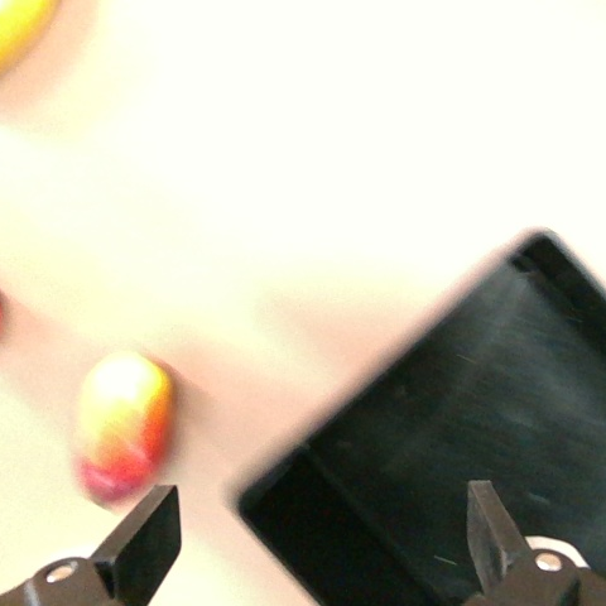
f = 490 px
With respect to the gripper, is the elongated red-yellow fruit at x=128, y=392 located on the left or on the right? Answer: The lateral correction needed for the elongated red-yellow fruit at x=128, y=392 is to the left.
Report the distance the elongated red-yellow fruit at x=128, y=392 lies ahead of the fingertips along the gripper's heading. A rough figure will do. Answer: Ignoring sideways offset, the elongated red-yellow fruit at x=128, y=392 is ahead of the fingertips along the tool axis by 21 cm.
